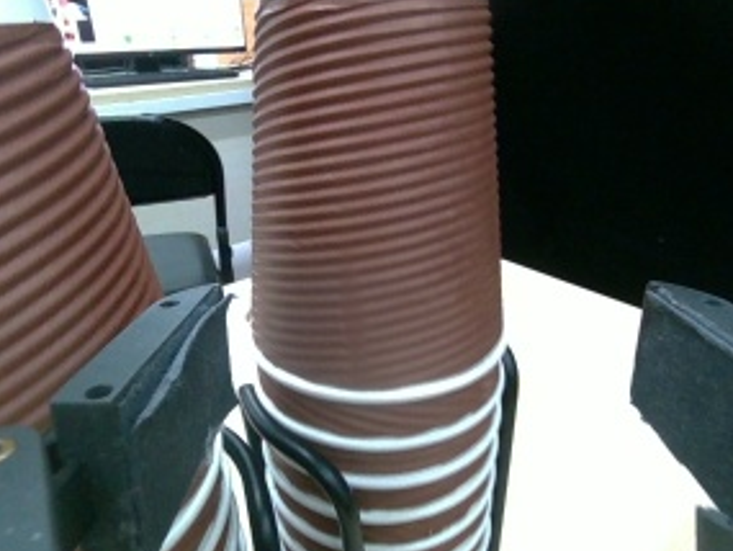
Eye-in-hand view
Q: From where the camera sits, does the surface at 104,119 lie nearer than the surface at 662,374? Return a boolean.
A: False
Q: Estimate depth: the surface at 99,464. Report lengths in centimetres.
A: 6.7
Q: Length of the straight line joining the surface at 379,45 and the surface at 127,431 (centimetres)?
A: 10.7
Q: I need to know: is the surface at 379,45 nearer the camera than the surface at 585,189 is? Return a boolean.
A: True
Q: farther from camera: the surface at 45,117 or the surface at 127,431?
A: surface at 45,117
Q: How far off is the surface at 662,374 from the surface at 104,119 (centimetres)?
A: 96.8
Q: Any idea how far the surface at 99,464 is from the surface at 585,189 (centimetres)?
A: 114.1
